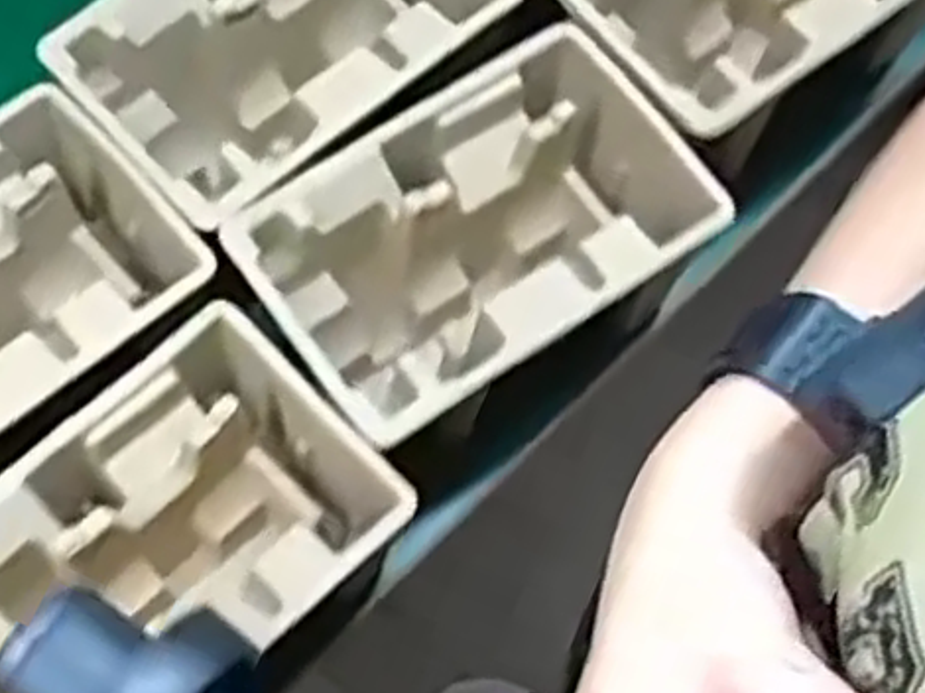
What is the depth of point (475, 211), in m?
0.620
